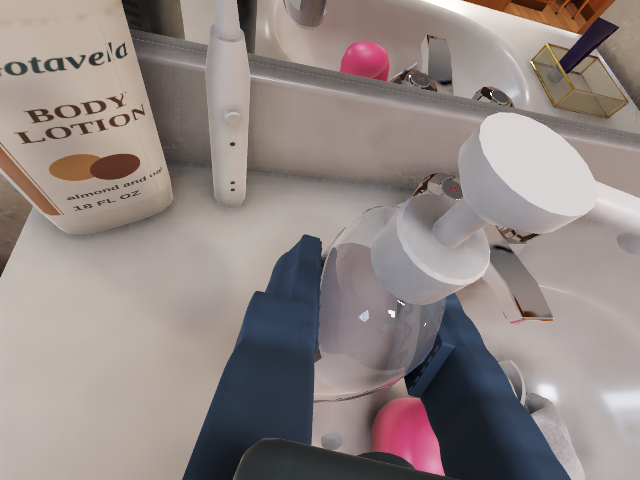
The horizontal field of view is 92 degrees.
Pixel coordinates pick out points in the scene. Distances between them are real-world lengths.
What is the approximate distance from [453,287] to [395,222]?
21 mm

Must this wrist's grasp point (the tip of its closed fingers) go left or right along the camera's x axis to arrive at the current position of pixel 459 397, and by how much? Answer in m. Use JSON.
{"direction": "right", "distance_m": 0.047}

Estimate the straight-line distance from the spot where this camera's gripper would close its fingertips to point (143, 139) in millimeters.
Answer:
150

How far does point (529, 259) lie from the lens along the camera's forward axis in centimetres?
36.0

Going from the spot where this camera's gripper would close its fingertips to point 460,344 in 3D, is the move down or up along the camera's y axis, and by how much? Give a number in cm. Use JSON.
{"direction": "down", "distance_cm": 2.2}

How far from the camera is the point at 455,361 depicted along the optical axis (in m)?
0.103

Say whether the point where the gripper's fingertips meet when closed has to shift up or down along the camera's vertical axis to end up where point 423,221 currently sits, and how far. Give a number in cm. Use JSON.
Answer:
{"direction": "up", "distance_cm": 1.8}

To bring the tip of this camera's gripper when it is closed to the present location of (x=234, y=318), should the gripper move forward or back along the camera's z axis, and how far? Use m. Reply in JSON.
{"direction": "forward", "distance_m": 0.100}

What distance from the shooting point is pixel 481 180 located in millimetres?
54

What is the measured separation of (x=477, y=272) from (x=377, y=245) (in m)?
0.026

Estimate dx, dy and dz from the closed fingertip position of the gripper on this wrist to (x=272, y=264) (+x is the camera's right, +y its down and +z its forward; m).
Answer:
(-0.040, 0.009, 0.130)

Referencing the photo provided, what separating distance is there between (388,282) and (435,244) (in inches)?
0.67

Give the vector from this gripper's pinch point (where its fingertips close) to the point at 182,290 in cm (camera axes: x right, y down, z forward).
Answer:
(-10.8, 2.7, 10.1)

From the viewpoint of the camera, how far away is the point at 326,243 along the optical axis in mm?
304

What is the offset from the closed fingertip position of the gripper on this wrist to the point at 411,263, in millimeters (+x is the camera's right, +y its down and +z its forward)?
(25, -8, -75)

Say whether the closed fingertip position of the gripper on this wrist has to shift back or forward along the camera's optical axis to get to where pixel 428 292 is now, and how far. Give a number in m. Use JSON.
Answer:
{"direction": "back", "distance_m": 0.070}

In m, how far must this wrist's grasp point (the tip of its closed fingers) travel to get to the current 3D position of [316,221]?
0.166

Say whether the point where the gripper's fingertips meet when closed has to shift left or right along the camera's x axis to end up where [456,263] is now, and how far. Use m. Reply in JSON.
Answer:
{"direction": "right", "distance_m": 0.037}

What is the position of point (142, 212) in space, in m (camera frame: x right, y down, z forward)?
(-0.149, -0.023, 0.260)

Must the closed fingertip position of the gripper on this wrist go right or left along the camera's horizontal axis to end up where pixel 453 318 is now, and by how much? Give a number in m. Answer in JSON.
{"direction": "right", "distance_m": 0.054}
